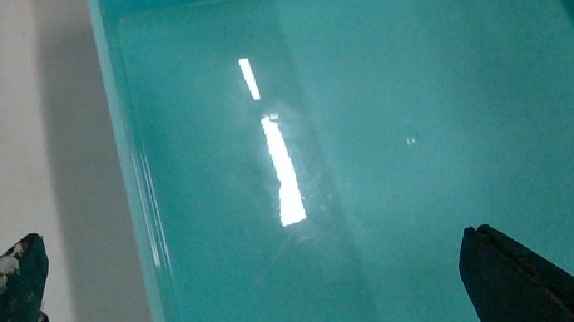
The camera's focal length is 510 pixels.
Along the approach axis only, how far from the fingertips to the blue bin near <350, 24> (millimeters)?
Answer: I'd say 217 millimeters.
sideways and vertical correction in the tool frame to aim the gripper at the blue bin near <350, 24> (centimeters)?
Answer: It's 7.3 centimeters right and 2.4 centimeters down in the gripper's frame.
